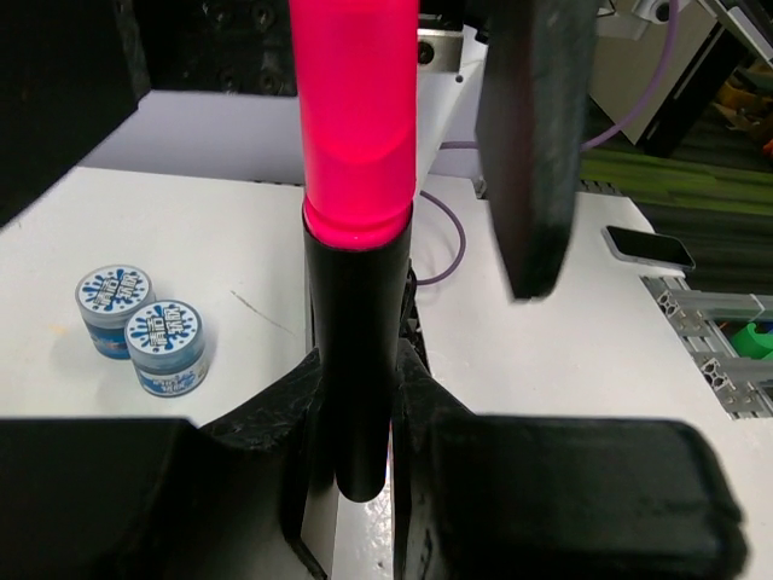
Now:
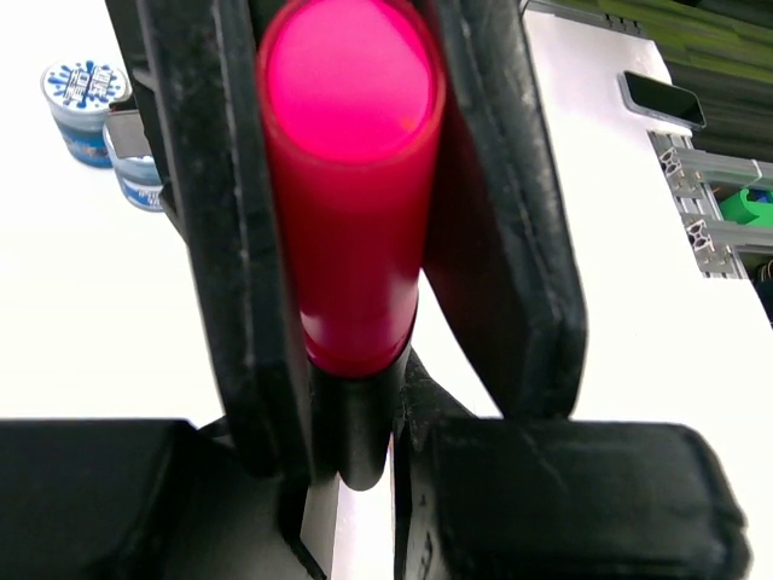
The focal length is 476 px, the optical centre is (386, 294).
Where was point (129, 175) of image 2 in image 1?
[146, 367]
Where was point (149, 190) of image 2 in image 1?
[164, 378]
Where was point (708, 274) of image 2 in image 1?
[736, 415]
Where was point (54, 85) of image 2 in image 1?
[87, 292]
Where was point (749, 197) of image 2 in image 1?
[757, 330]
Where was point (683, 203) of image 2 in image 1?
[691, 342]
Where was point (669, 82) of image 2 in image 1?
[652, 231]
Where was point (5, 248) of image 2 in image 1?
hidden
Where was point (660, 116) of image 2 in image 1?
[649, 262]
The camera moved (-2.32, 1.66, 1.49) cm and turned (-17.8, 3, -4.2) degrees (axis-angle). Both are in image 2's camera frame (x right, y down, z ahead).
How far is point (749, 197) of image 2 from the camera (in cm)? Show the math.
Same point in image 1: (757, 330)
Lens distortion: small
With the camera's turn undone = (757, 330) rotated by (17.8, -3, 4.2) degrees = (726, 208)
Parallax in x = 726 - 749 = -23 px
Pixels from centre = 726 - 386 = 340 px
Depth = (focal length × move right - pixels from centre × move ahead) / parallax = (476 × (-2.32) - 340 × 1.49) / (-23) = (-1104.32 - 506.6) / (-23) = -1610.92 / (-23) = 70.0 cm
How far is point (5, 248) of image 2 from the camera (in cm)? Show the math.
Same point in image 1: hidden, so can't triangulate
Estimated depth ≈ 38.0 cm
